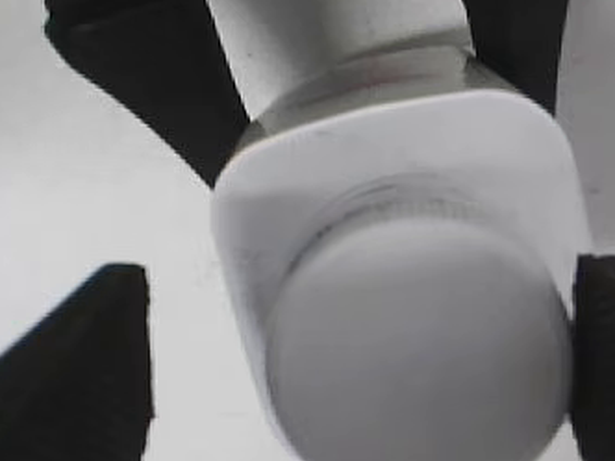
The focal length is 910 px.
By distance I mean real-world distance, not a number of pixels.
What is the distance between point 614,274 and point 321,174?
46 millimetres

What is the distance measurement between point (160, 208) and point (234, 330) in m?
0.04

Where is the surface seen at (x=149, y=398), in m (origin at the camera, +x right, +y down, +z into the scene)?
(-0.021, 0.022, 0.125)

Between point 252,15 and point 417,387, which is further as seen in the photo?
point 252,15

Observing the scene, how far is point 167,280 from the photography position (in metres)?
0.25

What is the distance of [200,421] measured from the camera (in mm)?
253

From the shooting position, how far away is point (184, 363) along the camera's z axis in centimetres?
25.1

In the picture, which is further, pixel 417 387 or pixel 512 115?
pixel 512 115

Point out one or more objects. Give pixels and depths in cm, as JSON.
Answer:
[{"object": "cap", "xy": [414, 367], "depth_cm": 11.0}, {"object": "bottle", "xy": [395, 163], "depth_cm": 13.2}]

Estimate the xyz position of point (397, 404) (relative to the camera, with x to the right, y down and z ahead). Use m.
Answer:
(0.011, 0.021, 0.111)

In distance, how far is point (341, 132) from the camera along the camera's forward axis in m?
0.13

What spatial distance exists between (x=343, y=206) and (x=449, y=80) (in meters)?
0.03

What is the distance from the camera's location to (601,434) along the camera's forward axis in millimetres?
110

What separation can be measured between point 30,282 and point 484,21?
144mm

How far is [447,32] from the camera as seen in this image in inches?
8.69

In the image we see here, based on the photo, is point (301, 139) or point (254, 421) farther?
point (254, 421)

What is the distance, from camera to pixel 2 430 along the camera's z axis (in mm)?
84

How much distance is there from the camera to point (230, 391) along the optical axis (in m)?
0.25
